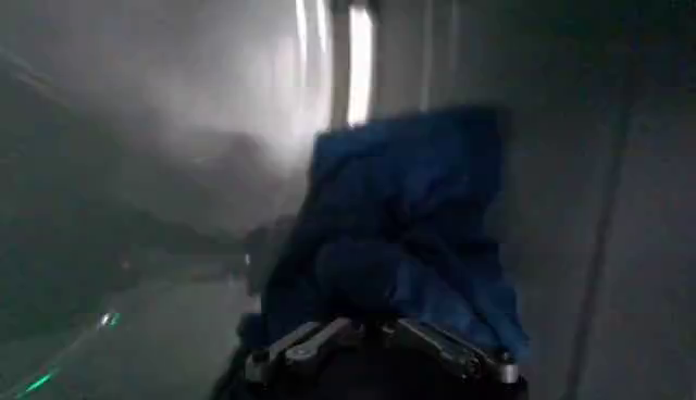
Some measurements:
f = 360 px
1. How far from the camera would you say the spot at (410,132) is? Tell me briefly.
Roughly 18.3 cm from the viewpoint.
